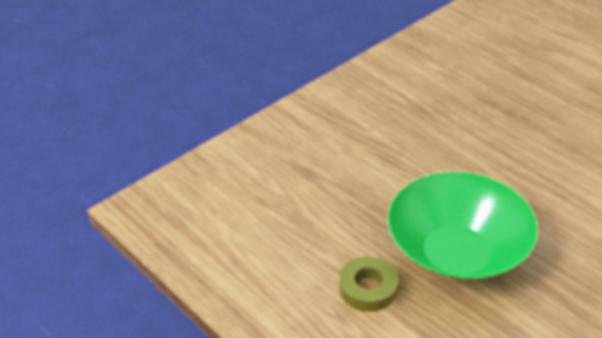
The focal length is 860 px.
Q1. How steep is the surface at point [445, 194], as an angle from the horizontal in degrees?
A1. 47

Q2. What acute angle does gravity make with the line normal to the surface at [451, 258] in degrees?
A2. 0

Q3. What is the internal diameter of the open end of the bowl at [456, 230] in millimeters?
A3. 165

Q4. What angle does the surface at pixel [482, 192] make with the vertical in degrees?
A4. 40

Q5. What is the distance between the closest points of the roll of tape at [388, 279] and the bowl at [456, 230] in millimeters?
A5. 21

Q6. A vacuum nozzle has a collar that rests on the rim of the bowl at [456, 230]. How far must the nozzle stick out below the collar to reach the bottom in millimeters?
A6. 47

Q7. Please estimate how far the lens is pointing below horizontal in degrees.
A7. 42

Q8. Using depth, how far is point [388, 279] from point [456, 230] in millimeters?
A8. 126

